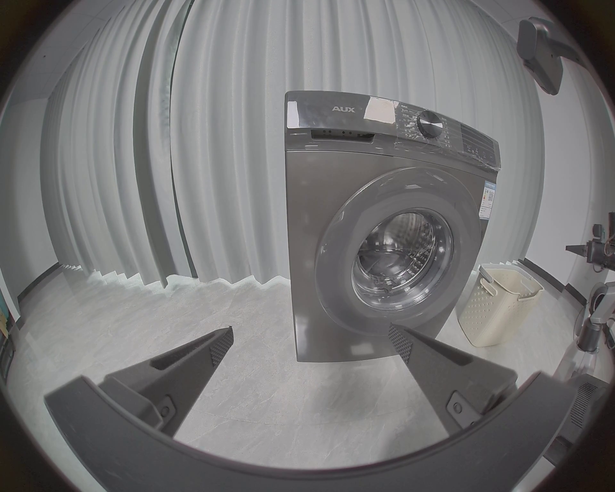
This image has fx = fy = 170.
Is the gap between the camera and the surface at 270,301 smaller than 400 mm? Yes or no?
No
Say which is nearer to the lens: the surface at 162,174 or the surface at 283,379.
The surface at 283,379
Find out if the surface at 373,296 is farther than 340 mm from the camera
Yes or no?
Yes
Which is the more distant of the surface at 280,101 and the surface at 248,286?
The surface at 248,286
